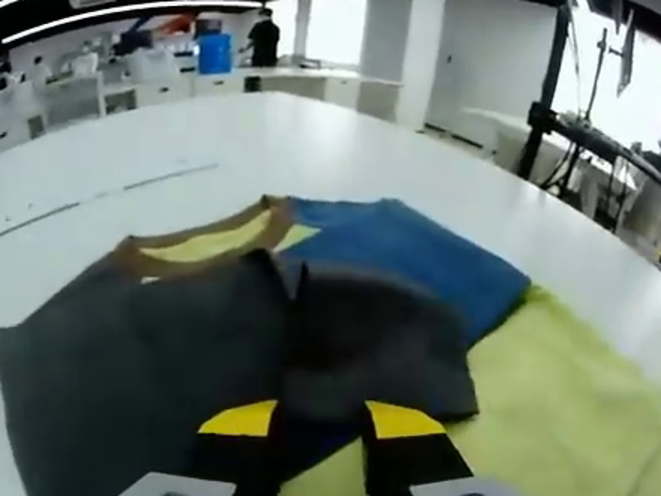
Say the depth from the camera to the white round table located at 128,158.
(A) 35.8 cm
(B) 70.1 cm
A

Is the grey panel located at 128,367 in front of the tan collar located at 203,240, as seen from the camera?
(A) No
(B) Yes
B

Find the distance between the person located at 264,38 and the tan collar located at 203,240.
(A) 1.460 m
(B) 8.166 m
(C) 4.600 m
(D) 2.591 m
C

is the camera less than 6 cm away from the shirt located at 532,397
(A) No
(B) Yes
A

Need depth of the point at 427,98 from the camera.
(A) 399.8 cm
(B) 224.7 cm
A

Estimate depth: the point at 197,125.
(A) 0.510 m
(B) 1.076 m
A

